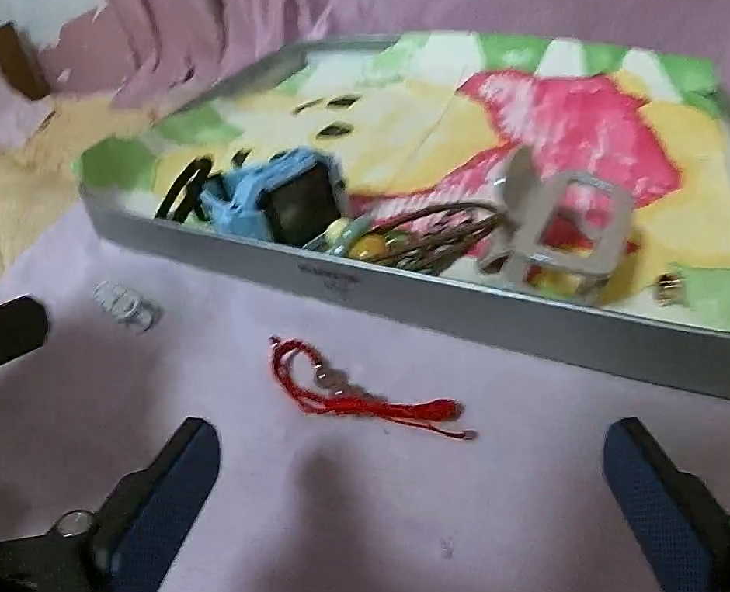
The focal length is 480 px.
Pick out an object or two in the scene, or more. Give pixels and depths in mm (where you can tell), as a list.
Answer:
- red string bracelet (350, 391)
- white bracelet (125, 302)
- grey buckle (568, 224): 189 mm
- grey tray (482, 309): 145 mm
- blue watch (280, 201): 186 mm

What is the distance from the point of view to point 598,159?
0.236 metres

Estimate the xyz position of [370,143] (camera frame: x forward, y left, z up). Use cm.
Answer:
(27.5, -0.2, 9.1)

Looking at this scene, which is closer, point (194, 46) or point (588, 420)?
point (588, 420)

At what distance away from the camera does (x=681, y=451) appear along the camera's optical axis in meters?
0.120

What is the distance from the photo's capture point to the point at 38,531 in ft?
0.430

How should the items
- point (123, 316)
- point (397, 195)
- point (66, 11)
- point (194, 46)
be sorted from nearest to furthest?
point (123, 316) < point (397, 195) < point (194, 46) < point (66, 11)

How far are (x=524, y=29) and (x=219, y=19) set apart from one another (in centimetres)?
93.3

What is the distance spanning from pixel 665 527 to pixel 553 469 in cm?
6.0

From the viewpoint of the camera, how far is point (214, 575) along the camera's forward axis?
0.120 meters

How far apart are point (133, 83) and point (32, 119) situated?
2.158 feet

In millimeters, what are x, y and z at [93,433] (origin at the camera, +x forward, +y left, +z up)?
(161, 108, -54)

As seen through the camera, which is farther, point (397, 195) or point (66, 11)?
point (66, 11)

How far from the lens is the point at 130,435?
15.8cm

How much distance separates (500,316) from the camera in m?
0.144

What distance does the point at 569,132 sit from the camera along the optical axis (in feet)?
0.843

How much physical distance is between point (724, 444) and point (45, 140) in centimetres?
206.4

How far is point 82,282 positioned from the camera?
230 mm
